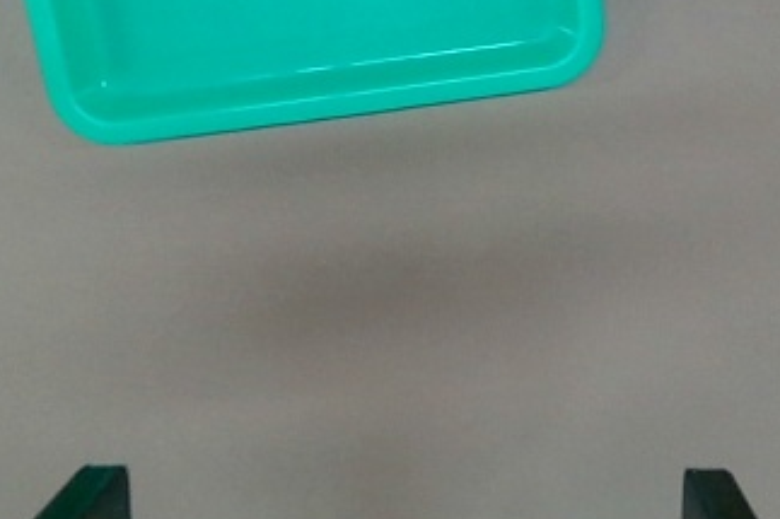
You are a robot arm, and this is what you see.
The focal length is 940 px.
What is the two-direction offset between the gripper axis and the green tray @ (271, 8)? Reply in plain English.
Shift 11.1 cm to the left and 10.4 cm up.
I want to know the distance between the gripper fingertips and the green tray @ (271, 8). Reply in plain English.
approx 44.8 cm
